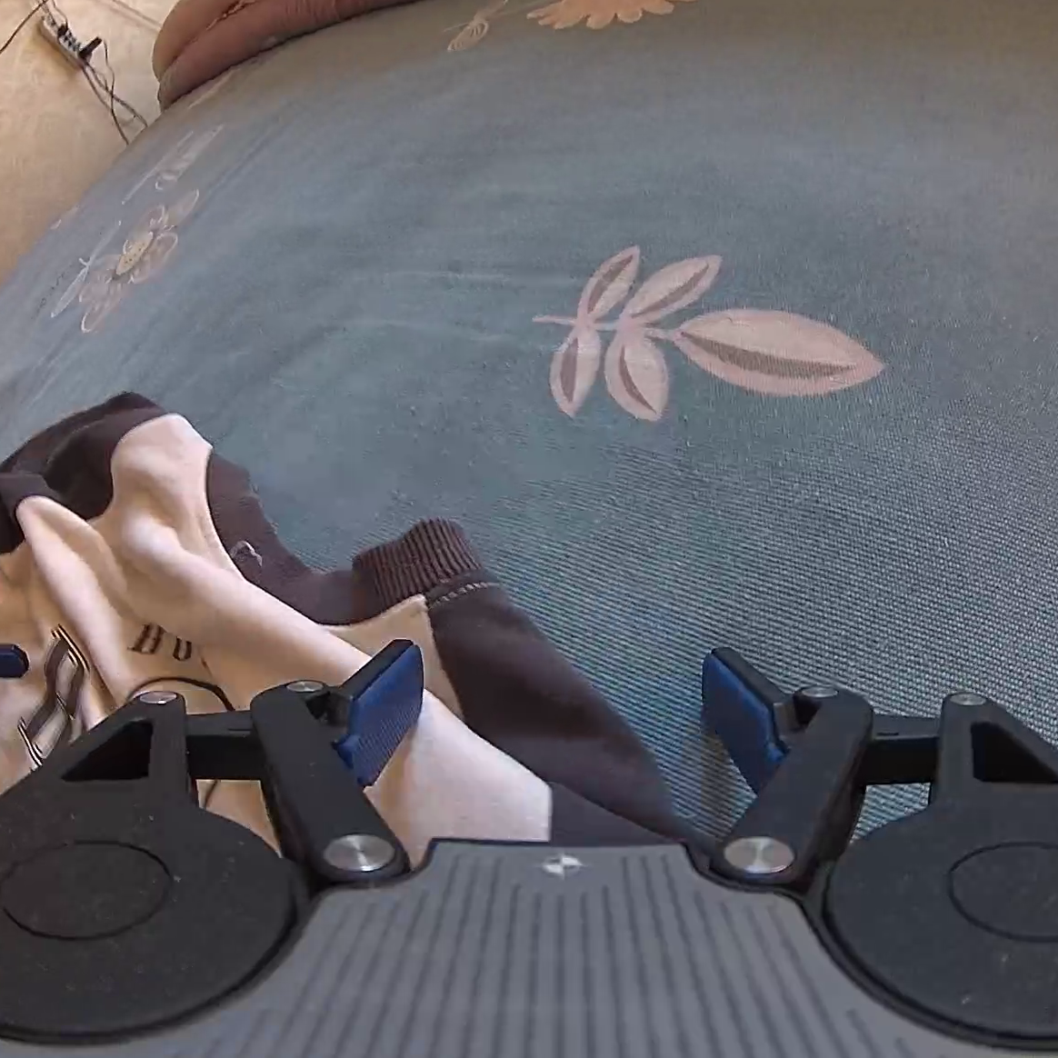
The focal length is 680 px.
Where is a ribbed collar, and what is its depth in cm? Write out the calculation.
Location: (417, 559)
Edge pixels: (369, 587), (466, 538)
Size in the image = √((466 − 369)² + (587 − 538)²) = 109 px
Real size ≈ 3.1 cm
Distance = focal length × real size / size in the image = 680 × 3.1 / 109 = 19.3 cm
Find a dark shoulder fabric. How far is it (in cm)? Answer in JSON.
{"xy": [531, 695], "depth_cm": 15.8}
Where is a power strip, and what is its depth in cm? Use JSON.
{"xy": [67, 41], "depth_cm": 108.7}
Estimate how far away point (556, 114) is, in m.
0.338
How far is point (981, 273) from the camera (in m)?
0.187
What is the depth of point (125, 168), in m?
0.801
